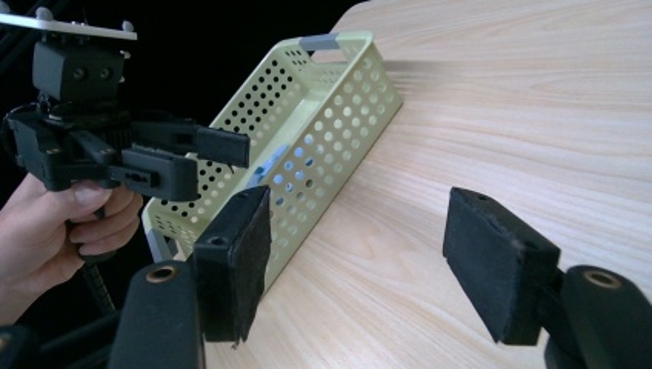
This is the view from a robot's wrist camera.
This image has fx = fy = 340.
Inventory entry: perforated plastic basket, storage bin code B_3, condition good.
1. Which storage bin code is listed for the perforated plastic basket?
The listed storage bin code is B_3.
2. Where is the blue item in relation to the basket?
The blue item is inside the basket.
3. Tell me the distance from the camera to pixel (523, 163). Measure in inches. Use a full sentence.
The photo places pixel (523, 163) at a depth of 9.4 inches.
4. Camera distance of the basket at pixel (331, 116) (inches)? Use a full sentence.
The z-distance from the camera to the basket at pixel (331, 116) is 12.1 inches.
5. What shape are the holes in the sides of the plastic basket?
The holes are round.
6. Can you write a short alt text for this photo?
A hand holds a black gripper over a pale yellow-green plastic basket on a light wood-grain table, with another gripper's jaws in the foreground.
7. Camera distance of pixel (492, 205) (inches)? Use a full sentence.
Seen from the camera, pixel (492, 205) lies at a depth of 3.4 inches.
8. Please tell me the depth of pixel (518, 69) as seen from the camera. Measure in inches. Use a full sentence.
In this image, the depth of pixel (518, 69) is roughly 11.3 inches.
